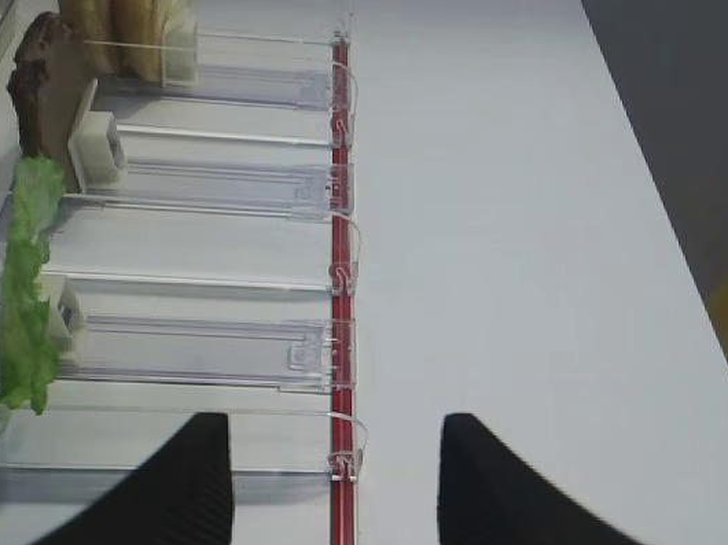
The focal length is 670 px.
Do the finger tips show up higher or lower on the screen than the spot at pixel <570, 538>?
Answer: Higher.
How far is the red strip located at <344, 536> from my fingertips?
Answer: 176 mm.
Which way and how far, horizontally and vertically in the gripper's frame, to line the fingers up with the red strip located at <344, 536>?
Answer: Right: 3 mm, down: 126 mm.
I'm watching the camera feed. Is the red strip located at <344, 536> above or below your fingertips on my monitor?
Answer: Below.
